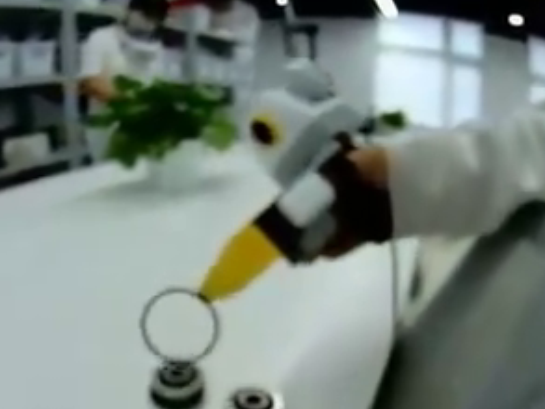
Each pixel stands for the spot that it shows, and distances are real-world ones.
How much is the distance from point (503, 354) to point (188, 186)? Tell me briefly.
Answer: 88.7cm
Estimate how far from the lens point (503, 354) is. Answer in a sentence.
Answer: The depth is 21.4cm.
Estimate how far from the lens point (296, 274) is. Tell me briefly.
Answer: 50.9cm, roughly.
Who's farther from the camera here, point (188, 186) or point (233, 75)? Answer in a sentence.
Answer: The farther one is point (233, 75).
So how far away from us is point (255, 171) in this picture? Answer in a sentence.
Answer: The camera is 125.4cm from point (255, 171).
For this image, determine the depth of point (108, 372). Tell me briefly.
Answer: Close to 28.8cm.
Tell me the distance from the viewpoint to point (266, 134). Tell me briefly.
Answer: Estimated at 29.2cm.
